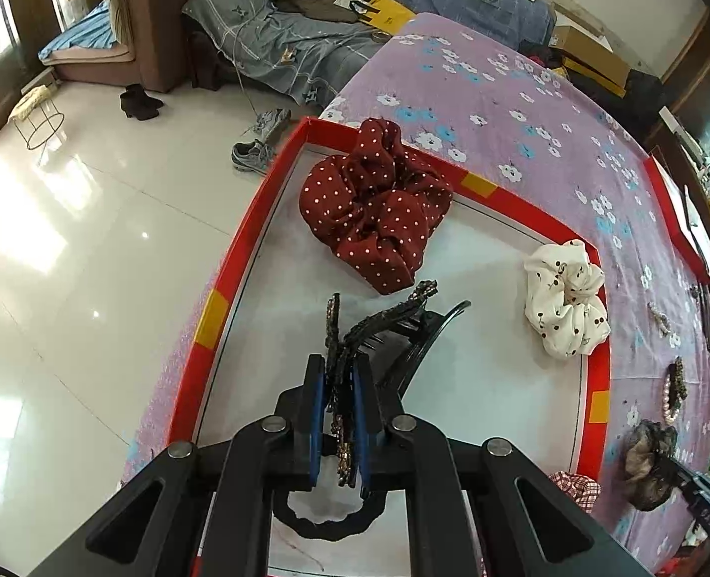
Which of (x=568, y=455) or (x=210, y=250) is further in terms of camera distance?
(x=210, y=250)

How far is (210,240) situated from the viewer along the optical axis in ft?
3.168

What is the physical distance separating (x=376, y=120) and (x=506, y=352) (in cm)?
16.3

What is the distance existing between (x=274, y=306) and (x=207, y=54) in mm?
1581

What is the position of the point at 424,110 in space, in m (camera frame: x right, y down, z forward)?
(0.070, -0.173, 0.257)

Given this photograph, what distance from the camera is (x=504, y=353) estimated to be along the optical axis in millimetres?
177

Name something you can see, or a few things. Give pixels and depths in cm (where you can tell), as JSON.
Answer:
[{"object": "red dotted scrunchie", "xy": [377, 205], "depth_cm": 16.2}, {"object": "red tray", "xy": [211, 310], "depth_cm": 12.4}, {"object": "white scrunchie", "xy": [566, 294], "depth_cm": 18.2}, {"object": "black hair tie", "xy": [326, 524]}]

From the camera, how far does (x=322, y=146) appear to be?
191 mm

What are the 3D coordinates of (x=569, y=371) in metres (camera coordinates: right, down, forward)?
(0.166, 0.064, 0.187)

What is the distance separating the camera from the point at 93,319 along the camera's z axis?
0.785 meters

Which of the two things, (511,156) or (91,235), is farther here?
(91,235)

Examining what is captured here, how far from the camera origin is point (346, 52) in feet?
2.912

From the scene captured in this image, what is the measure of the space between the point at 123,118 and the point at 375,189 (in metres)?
1.780

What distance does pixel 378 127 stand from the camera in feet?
0.513

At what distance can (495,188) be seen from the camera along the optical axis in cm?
19.4

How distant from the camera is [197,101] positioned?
120.1 cm

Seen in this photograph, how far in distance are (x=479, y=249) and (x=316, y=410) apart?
16.0 cm

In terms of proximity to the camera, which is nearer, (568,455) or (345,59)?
(568,455)
